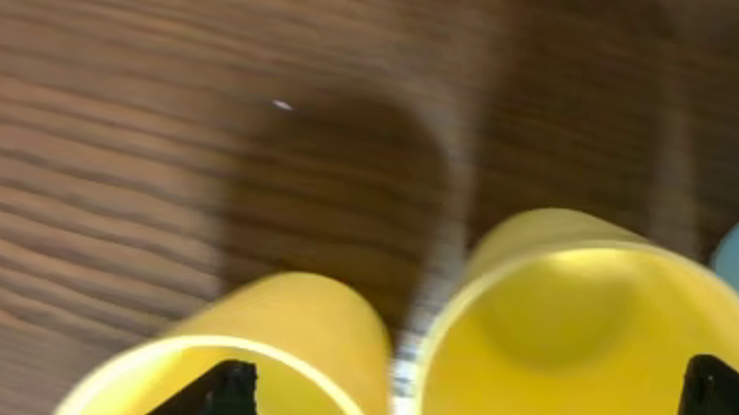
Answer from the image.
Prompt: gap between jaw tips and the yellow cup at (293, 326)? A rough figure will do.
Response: 3 in

